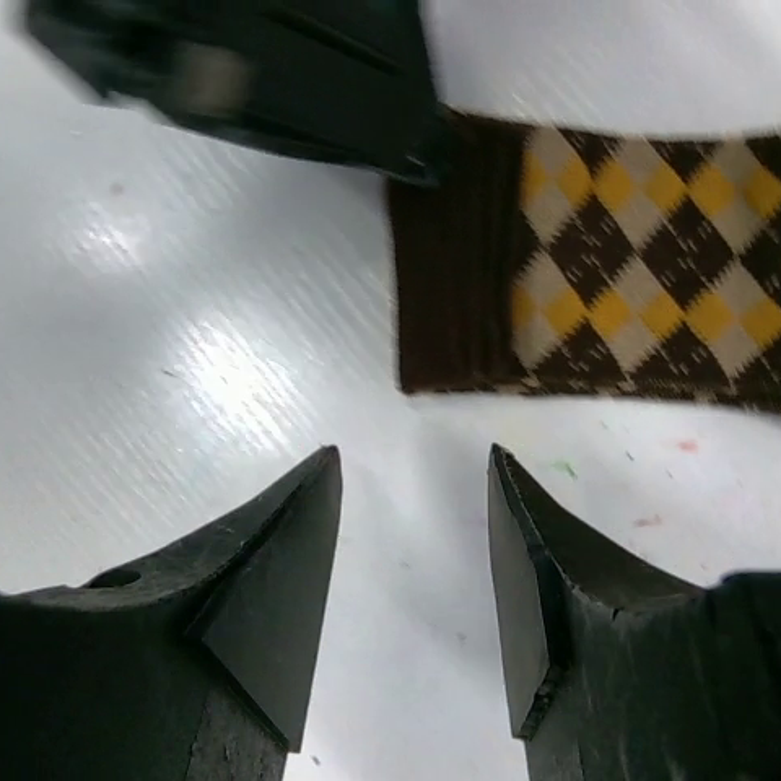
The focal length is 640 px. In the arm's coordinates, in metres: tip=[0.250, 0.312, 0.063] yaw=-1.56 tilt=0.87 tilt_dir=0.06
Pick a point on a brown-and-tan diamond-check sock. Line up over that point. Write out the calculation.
Brown-and-tan diamond-check sock: pixel (749, 272)
Spot straight below the gripper: (430, 442)
Gap right in the picture ≈ 0.098 m
Gap up in the picture ≈ 0.053 m
Picture right, in the arm's axes = (cos(yaw), sin(yaw)) = (cos(-1.56), sin(-1.56)) = (0.011, -1.000)
Picture up, in the arm's axes = (-sin(yaw), cos(yaw)) = (1.000, 0.011)
Move = gap right · picture right + gap up · picture up = 0.098 · (0.011, -1.000) + 0.053 · (1.000, 0.011) = (0.054, -0.097) m
New position = tip + move = (0.250, 0.312) + (0.054, -0.097) = (0.304, 0.215) m
Length of the move = √(0.054² + (-0.097)²) = 0.111 m
Already lined up (within 0.02 m)? 0.111 ≥ 0.02, so no
